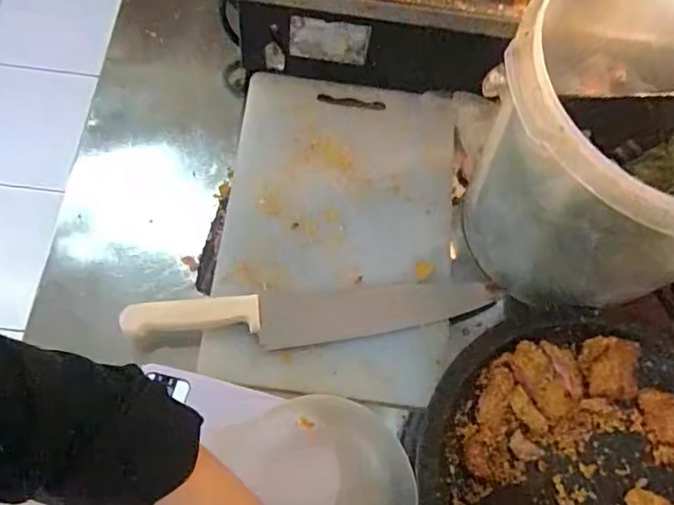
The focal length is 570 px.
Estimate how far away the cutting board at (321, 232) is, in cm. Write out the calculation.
Opposite edges: (359, 86), (317, 392)
Actual span across the line of sight ≈ 31.1 cm
Span in the image = sqrt((359 - 317)^2 + (392 - 86)^2) = 309 px
Distance from the camera = focal length * actual span / span in the image = 570 * 31.1 / 309 = 57.4 cm
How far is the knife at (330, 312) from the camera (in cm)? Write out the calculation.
Opposite edges: (123, 333), (490, 305)
Actual span across the line of sight ≈ 34.4 cm
Span in the image = sqrt((490 - 123)^2 + (333 - 305)^2) = 368 px
Distance from the camera = focal length * actual span / span in the image = 570 * 34.4 / 368 = 53.3 cm
